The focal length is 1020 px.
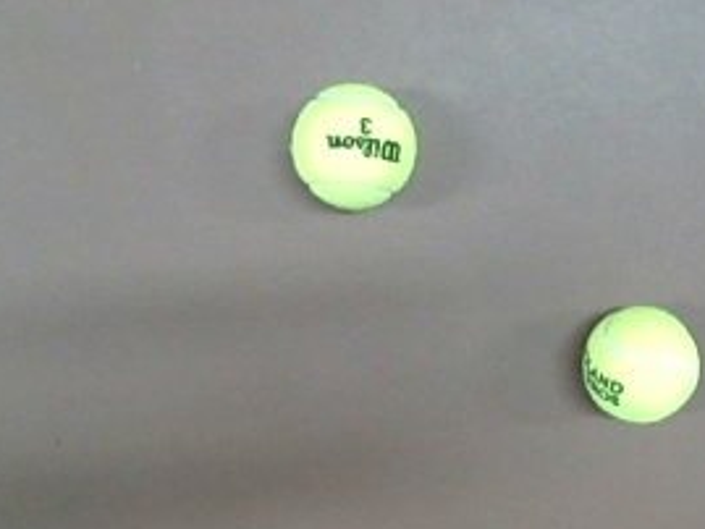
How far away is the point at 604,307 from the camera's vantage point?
0.613m

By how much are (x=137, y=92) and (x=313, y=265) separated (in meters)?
0.143

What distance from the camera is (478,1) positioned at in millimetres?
597

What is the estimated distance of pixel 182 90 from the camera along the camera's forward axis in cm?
61.9

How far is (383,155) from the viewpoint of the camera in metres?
0.553

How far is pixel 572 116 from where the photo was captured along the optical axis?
601 mm

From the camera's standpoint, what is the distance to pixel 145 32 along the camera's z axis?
617 millimetres

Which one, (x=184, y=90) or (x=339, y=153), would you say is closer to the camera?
(x=339, y=153)

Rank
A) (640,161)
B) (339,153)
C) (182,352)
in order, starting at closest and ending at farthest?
(339,153) → (640,161) → (182,352)

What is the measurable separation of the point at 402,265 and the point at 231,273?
0.104 meters

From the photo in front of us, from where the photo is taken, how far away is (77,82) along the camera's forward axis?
624mm

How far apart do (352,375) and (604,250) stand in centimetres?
17.3

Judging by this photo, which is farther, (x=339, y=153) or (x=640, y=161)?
(x=640, y=161)

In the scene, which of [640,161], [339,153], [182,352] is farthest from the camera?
[182,352]

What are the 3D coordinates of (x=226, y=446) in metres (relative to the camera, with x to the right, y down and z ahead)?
(-0.079, 0.116, 0.643)

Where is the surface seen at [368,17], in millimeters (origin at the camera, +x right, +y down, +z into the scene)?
(10, -141, 604)

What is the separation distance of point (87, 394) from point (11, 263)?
0.091 meters

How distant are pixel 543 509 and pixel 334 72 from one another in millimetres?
299

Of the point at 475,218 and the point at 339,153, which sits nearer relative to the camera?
the point at 339,153

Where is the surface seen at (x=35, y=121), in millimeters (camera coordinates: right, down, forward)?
(-185, -82, 628)

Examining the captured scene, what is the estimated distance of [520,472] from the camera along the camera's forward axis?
2.066 ft

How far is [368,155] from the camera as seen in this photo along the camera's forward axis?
0.551 m

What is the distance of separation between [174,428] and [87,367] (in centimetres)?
6.5
